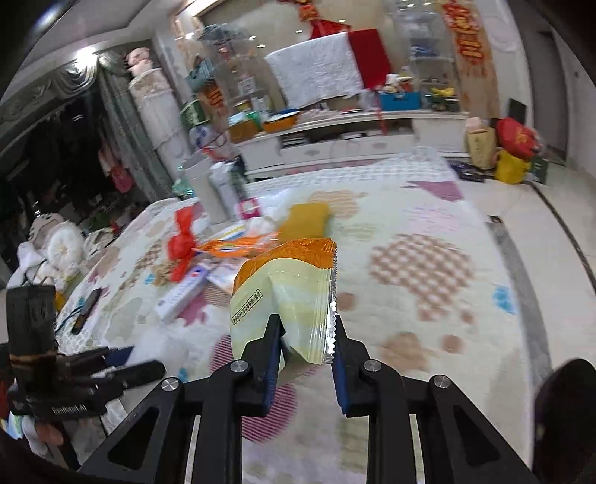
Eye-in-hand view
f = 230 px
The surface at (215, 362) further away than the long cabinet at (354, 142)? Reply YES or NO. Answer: NO.
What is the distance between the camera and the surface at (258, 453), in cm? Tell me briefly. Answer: The distance from the camera to the surface at (258, 453) is 14.6cm.
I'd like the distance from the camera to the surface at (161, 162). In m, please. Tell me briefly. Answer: The surface at (161, 162) lies at roughly 2.016m from the camera.
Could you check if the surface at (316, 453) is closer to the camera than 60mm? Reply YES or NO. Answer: NO.
